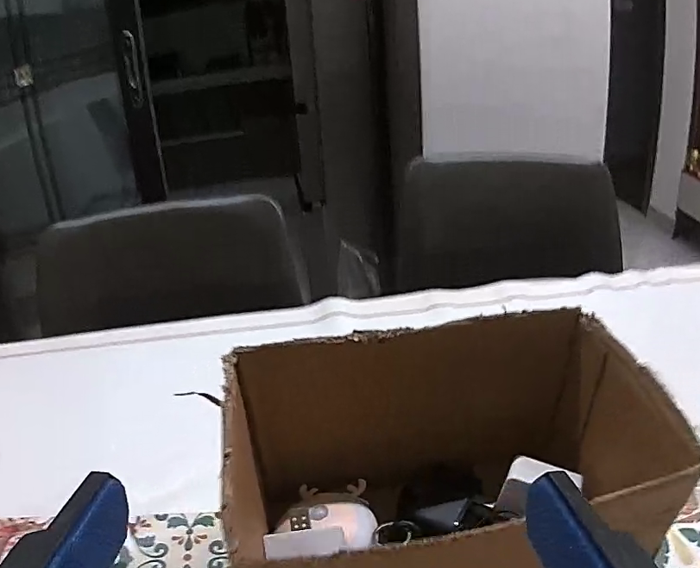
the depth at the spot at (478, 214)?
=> 0.80 metres
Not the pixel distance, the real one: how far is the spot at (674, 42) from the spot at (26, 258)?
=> 3.11 metres
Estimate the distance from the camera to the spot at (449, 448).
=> 0.36 metres
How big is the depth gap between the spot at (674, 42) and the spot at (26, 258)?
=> 0.75 metres
